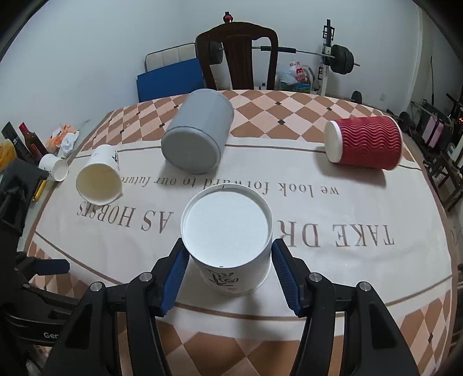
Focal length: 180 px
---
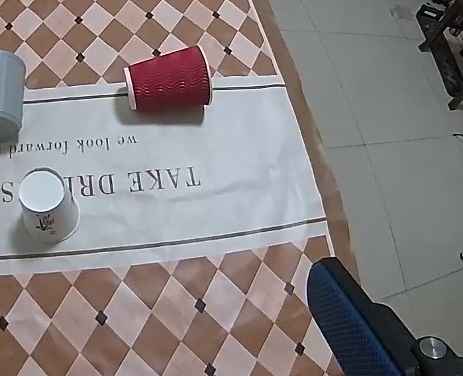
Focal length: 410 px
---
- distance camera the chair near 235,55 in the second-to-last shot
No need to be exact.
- 71 centimetres
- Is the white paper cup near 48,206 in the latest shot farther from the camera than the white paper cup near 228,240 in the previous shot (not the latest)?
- yes
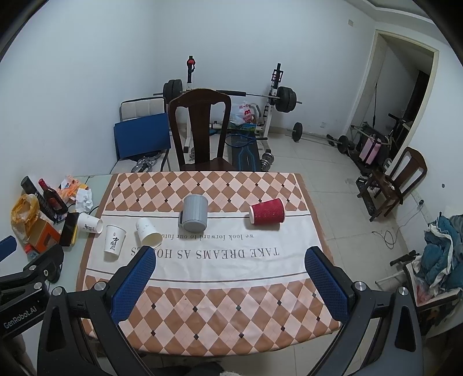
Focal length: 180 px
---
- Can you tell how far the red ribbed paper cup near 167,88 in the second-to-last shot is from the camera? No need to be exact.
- 54 centimetres
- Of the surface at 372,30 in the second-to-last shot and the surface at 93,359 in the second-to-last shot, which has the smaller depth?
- the surface at 93,359 in the second-to-last shot
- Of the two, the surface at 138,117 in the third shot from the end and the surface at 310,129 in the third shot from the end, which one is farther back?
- the surface at 138,117 in the third shot from the end
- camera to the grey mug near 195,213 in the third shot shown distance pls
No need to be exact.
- 55 centimetres
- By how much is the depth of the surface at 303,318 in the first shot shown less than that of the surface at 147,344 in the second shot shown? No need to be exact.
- 34 centimetres
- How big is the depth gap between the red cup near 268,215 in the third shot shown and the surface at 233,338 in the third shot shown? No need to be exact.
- 22 centimetres
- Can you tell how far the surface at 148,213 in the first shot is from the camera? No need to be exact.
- 22 centimetres
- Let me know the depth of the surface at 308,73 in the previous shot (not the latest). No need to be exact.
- 170 centimetres
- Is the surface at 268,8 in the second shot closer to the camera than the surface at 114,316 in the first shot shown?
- no
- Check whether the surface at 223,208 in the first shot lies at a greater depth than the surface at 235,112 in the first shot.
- no
